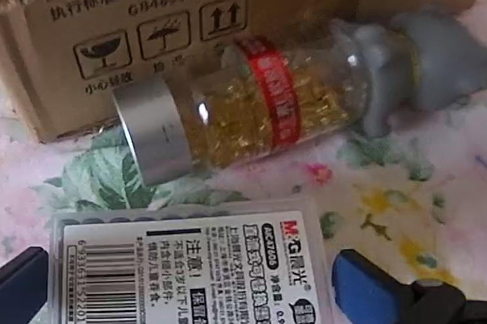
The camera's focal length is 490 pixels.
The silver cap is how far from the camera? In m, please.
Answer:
0.166
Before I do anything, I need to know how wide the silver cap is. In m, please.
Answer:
0.019
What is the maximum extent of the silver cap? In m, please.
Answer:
0.037
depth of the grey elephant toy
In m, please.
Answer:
0.183
